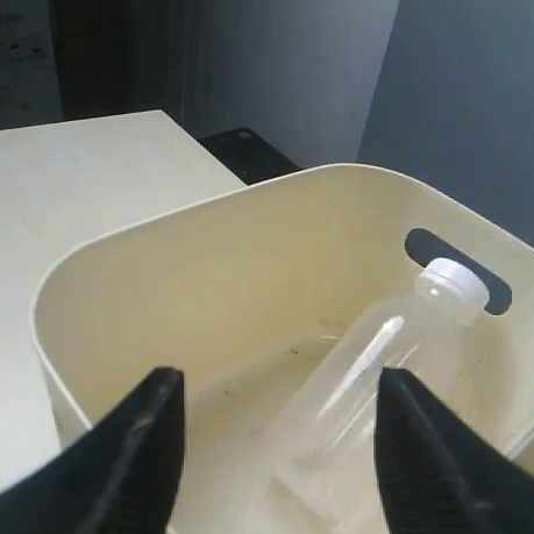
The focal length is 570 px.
**Based on the wrist camera, what up or down move of the end effector aligns it with the bottle at x=318, y=439? (in centimeters)**
down: 15.0

**To get my fingers lined up with the bottle at x=318, y=439, which way and how far do I move sideways? (in centimeters)**
right: 2.1

